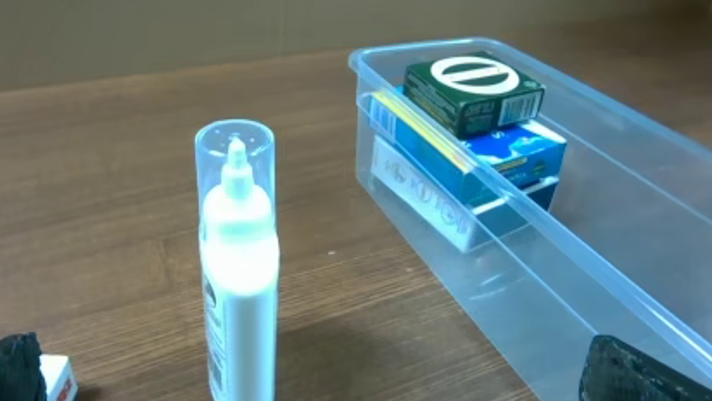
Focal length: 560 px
my fingertips and the green box at (477, 95), less than 17 cm apart?
No.
can u tell if the small white bottle at (235, 144) is left or right of gripper
Left.
Given the gripper's current pointing direction, how far ahead of the fingertips is the small white bottle at (235, 144)?
11.5 cm.
What is the separation between the fingertips and the container at (678, 258)?
31.8 cm.
